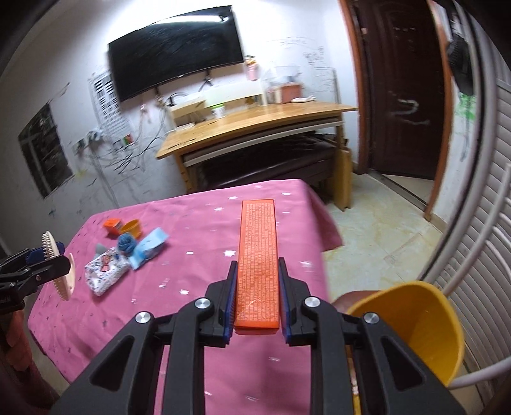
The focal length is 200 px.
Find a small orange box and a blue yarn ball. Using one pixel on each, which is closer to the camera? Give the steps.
Small orange box: pixel (258, 316), depth ≈ 9.0 cm
Blue yarn ball: pixel (126, 244), depth ≈ 25.2 cm
Compare the depths: 9.0 < 25.2
Answer: small orange box
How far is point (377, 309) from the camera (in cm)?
26.2
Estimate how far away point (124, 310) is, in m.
0.181
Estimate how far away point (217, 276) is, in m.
0.207
